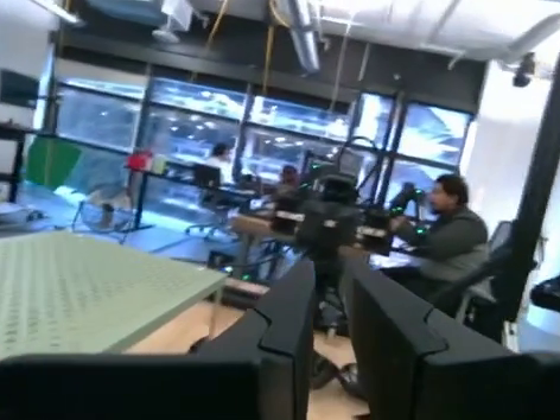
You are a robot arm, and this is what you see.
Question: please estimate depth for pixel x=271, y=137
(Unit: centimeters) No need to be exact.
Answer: 464 centimeters

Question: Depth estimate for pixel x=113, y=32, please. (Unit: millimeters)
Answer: 4791 millimeters

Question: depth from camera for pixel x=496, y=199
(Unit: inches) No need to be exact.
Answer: 157 inches

